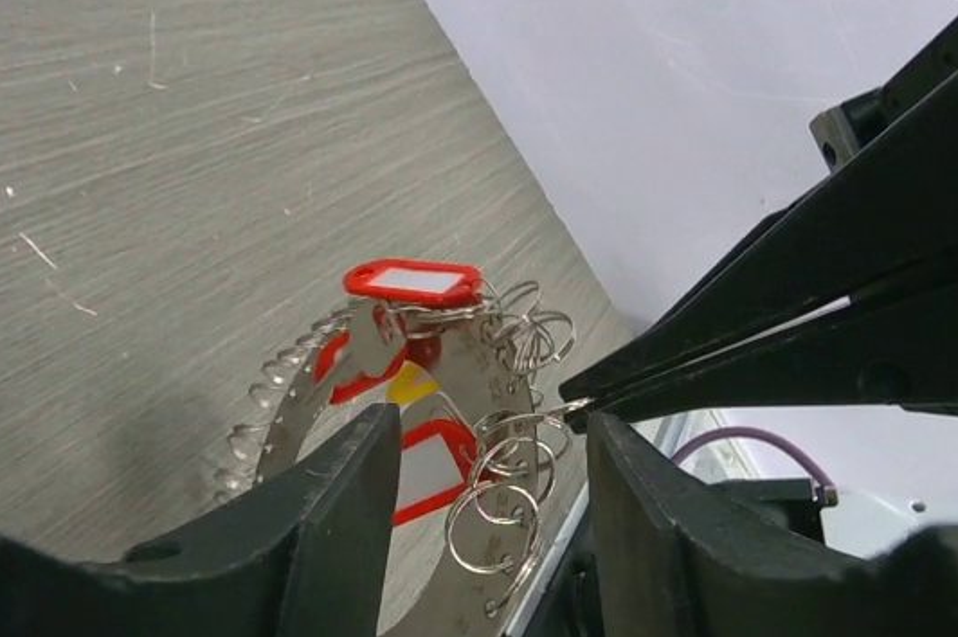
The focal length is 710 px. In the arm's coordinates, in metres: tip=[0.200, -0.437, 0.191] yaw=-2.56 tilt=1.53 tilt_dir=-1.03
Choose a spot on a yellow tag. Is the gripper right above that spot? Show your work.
Yellow tag: pixel (411, 385)
Going straight down, the gripper lands at: (490, 421)
Error right in the picture ≈ 0.010 m (as if seen from straight overhead; perspective puts the point's pixel left of the landing spot)
Error up in the picture ≈ 0.032 m
Picture right, in the arm's axes = (cos(yaw), sin(yaw)) = (cos(-2.56), sin(-2.56)) = (-0.836, -0.549)
Picture up, in the arm's axes = (-sin(yaw), cos(yaw)) = (0.549, -0.836)
Move = error right · picture right + error up · picture up = 0.010 · (-0.836, -0.549) + 0.032 · (0.549, -0.836) = (0.009, -0.032) m
New position = tip + move = (0.200, -0.437) + (0.009, -0.032) = (0.209, -0.469) m
Distance to move = √(0.009² + (-0.032)²) = 0.033 m
Lined up (within 0.02 m)? 0.033 ≥ 0.02, so no
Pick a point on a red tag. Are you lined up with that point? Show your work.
Red tag: pixel (413, 279)
Going straight down, the gripper lands at: (490, 421)
Error right in the picture ≈ -0.001 m
Error up in the picture ≈ 0.058 m
Picture right, in the arm's axes = (cos(yaw), sin(yaw)) = (cos(-2.56), sin(-2.56)) = (-0.836, -0.549)
Picture up, in the arm's axes = (-sin(yaw), cos(yaw)) = (0.549, -0.836)
Move = error right · picture right + error up · picture up = -0.001 · (-0.836, -0.549) + 0.058 · (0.549, -0.836) = (0.033, -0.048) m
New position = tip + move = (0.200, -0.437) + (0.033, -0.048) = (0.233, -0.485) m
Distance to move = √(0.033² + (-0.048)²) = 0.058 m
Lined up (within 0.02 m)? 0.058 ≥ 0.02, so no
